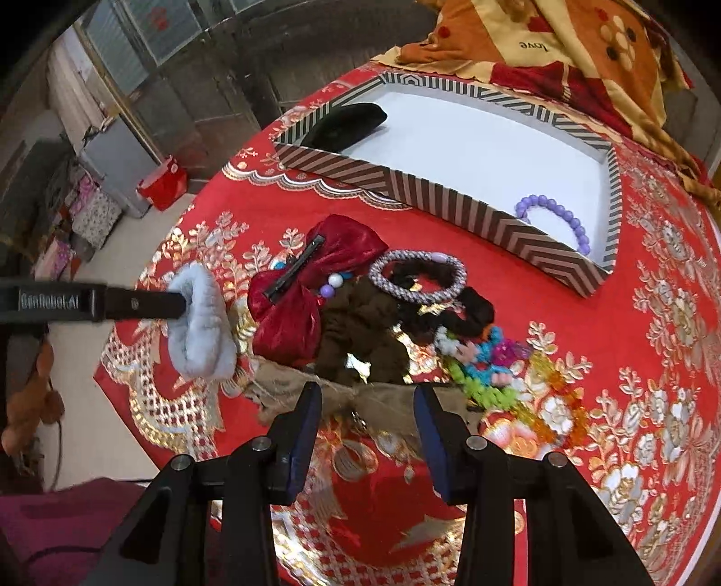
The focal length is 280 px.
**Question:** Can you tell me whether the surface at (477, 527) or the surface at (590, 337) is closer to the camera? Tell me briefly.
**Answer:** That's the surface at (477, 527).

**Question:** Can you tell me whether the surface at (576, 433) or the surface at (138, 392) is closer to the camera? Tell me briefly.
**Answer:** That's the surface at (576, 433).

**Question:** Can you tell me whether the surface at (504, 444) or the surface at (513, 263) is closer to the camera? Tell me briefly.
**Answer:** That's the surface at (504, 444).

